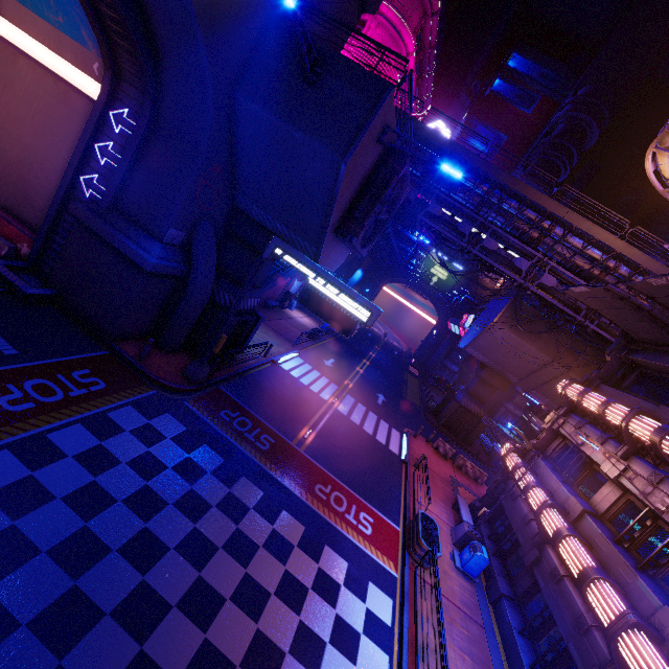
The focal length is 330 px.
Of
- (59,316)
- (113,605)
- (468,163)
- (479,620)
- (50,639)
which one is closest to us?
(50,639)

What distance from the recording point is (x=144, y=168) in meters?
13.2

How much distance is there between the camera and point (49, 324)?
1273cm

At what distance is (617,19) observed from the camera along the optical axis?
5781cm

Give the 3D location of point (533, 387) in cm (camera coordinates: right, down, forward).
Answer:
(1857, 492, 3119)

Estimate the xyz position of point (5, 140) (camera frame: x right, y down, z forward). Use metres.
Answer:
(-14.61, -8.62, 14.87)

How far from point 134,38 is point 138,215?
5653mm

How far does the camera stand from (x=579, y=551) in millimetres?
10664

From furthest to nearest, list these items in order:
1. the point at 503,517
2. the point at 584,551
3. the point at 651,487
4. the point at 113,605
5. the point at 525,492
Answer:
the point at 503,517, the point at 525,492, the point at 584,551, the point at 651,487, the point at 113,605

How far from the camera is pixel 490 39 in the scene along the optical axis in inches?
2320

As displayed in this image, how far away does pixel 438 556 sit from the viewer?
507 inches

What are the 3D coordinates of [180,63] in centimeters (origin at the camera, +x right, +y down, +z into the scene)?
(-514, -904, 1115)

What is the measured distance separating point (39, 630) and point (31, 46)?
69.0ft

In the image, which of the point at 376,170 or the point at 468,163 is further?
the point at 468,163

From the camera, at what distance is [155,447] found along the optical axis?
10680mm

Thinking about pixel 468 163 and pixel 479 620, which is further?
pixel 468 163

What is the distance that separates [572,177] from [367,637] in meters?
84.6

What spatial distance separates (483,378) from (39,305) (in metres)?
33.4

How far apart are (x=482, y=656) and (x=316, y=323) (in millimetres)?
32255

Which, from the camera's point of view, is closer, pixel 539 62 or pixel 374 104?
pixel 374 104

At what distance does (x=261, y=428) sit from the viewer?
15.1 metres

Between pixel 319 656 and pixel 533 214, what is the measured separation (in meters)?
27.1

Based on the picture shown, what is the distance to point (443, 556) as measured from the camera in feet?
47.5
